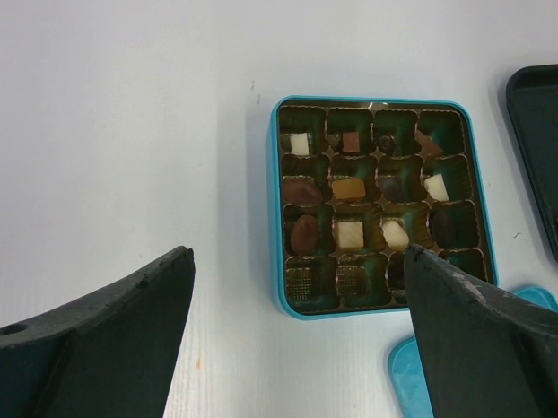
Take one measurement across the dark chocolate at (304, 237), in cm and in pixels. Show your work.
True size ≈ 3.3 cm
Endpoints: (304, 215), (304, 254)
Size in pixels = 254 − 215 = 39 px
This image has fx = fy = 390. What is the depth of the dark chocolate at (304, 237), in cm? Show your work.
Distance = focal length × true size ÷ size in pixels = 390 × 3.3 ÷ 39 = 33.0 cm
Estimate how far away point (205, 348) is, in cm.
32.0
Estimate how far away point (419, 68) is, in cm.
42.3
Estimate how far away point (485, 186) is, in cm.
40.4
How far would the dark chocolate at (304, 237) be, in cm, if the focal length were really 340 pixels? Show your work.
Distance = focal length × true size ÷ size in pixels = 340 × 3.3 ÷ 39 = 28.8 cm
